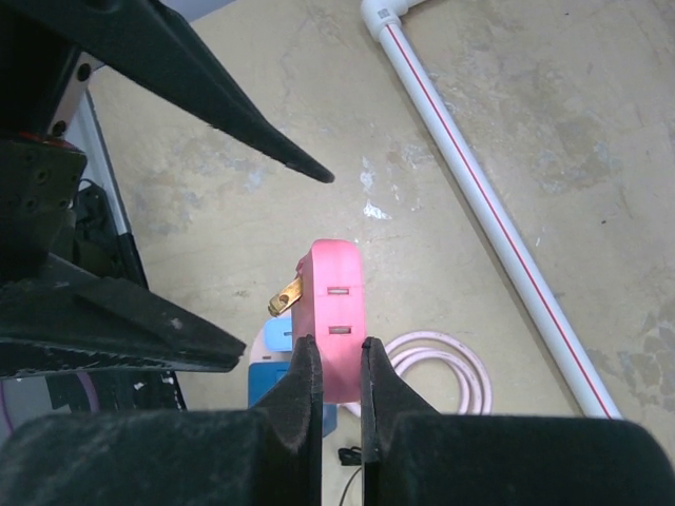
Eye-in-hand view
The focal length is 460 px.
(1) For this image, is the camera closer to pixel (51, 315) or not, when compared with pixel (603, 464)?
Solution: no
(2) Please report the distance between the lens and pixel (672, 60). [metres]
Solution: 0.449m
(3) If I'm looking through this camera, how far away is pixel (94, 199) (metres)?
Solution: 0.513m
